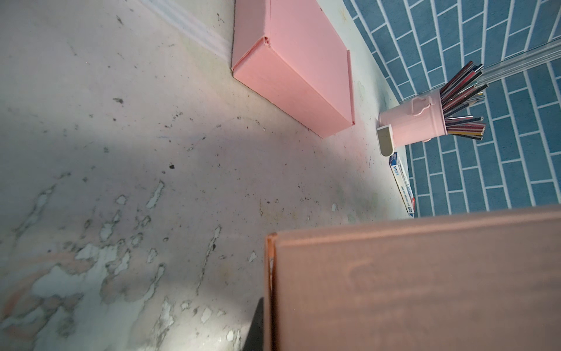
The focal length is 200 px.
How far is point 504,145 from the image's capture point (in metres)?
0.57

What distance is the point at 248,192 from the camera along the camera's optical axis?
164 millimetres

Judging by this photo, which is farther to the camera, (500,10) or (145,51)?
(500,10)

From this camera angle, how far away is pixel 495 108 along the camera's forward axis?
0.60 m

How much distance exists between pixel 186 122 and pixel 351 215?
259 mm

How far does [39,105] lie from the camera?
0.287 feet

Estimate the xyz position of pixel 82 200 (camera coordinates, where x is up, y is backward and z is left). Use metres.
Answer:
(-0.003, -0.094, 0.090)

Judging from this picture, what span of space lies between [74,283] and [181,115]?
0.10 meters

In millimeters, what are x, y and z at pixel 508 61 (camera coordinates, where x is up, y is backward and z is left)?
(355, -574, -682)

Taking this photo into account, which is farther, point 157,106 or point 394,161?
point 394,161

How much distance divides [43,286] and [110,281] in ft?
0.07

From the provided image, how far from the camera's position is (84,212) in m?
0.09

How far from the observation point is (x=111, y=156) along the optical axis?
0.10 m

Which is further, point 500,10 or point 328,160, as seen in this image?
point 500,10

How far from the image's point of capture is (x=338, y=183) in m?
0.28

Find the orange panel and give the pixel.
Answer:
(410, 289)

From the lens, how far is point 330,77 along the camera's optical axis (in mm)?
209

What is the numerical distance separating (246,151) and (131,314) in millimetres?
123
